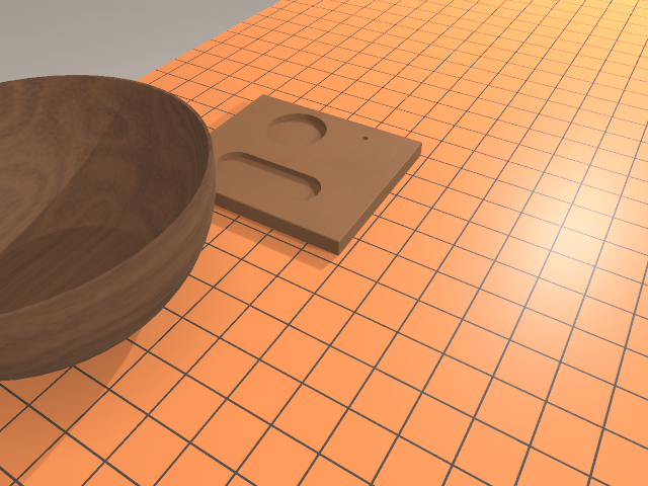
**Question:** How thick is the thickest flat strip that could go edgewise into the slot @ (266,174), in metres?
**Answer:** 0.029

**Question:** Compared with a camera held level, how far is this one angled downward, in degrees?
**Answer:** 43

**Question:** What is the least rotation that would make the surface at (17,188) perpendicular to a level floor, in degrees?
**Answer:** 37

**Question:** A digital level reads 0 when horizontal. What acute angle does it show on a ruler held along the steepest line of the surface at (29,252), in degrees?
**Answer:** 0

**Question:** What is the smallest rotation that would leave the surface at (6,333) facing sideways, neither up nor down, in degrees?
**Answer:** 2

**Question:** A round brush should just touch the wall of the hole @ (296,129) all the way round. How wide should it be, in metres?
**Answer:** 0.047

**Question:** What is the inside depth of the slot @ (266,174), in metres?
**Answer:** 0.005

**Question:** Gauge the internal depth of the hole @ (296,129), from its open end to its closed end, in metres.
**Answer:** 0.005

